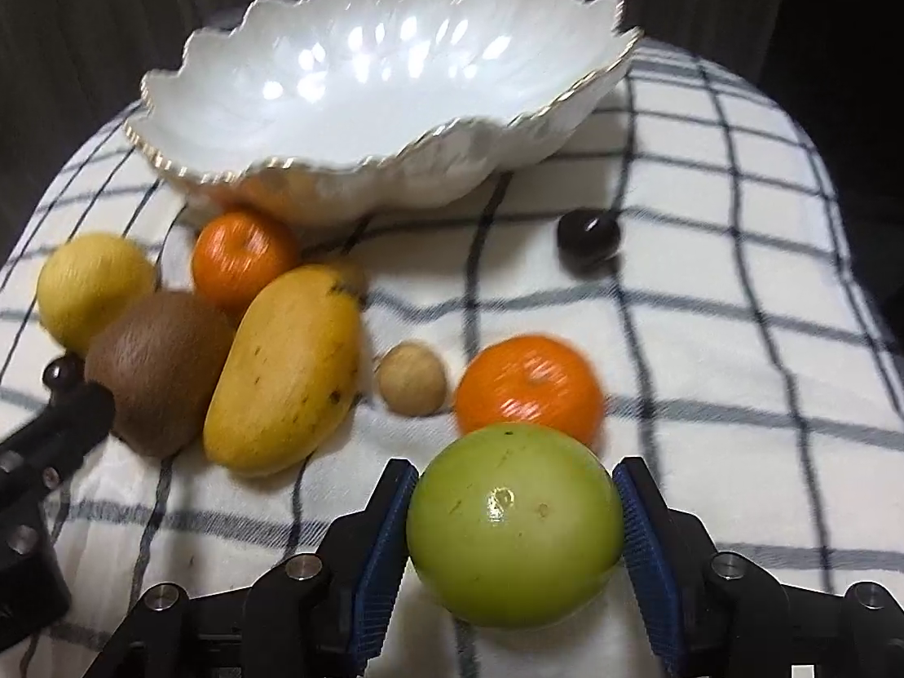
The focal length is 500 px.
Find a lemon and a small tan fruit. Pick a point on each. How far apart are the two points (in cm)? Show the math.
Lemon: at (92, 276), depth ≈ 15.4 cm
Small tan fruit: at (409, 375), depth ≈ 15.9 cm
Gap across the image ≈ 14.9 cm
Depth gap = 15.9 - 15.4 = 0.5 cm
Distance = sqrt(gap across the image^2 + depth gap^2) = sqrt(14.9^2 + 0.5^2) = 14.9 cm
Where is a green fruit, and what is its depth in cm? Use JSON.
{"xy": [513, 516], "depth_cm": 8.7}
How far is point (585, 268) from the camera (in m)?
0.213
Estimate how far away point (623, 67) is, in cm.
21.4
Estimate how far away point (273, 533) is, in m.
0.144
